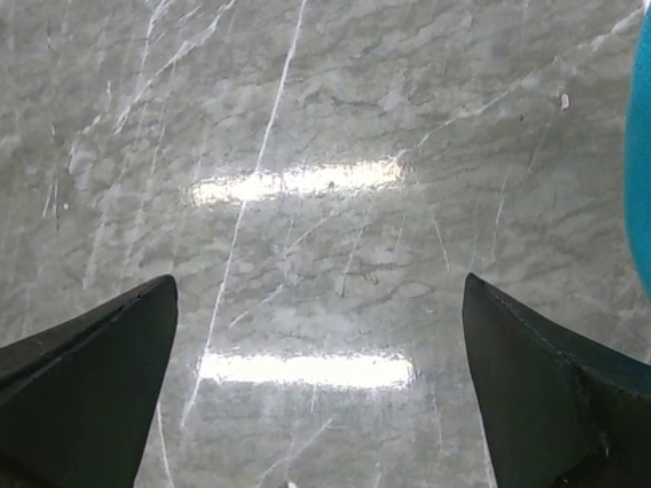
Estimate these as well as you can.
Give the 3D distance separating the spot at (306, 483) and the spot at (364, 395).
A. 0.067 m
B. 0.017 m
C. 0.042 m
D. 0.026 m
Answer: A
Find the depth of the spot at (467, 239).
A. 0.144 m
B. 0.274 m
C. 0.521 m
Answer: B
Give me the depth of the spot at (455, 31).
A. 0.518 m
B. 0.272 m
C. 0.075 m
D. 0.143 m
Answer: B
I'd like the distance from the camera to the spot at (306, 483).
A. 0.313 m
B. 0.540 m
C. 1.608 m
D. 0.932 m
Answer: A
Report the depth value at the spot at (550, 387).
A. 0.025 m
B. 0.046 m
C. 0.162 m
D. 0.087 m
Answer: D
